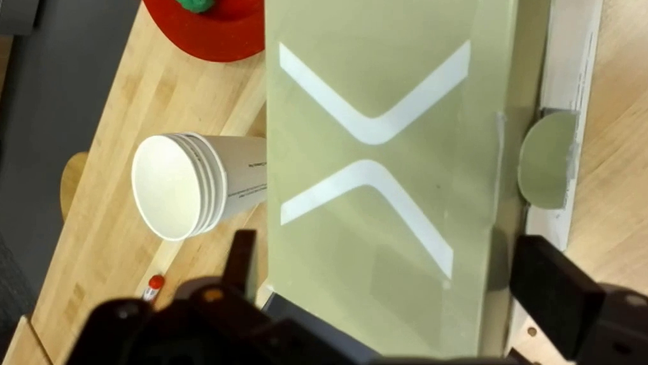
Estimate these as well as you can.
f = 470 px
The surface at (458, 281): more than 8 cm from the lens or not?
Yes

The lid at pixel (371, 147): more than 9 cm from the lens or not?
Yes

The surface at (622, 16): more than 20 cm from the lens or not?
Yes

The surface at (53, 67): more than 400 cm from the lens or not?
No

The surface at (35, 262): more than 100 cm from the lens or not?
Yes

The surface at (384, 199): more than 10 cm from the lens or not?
Yes

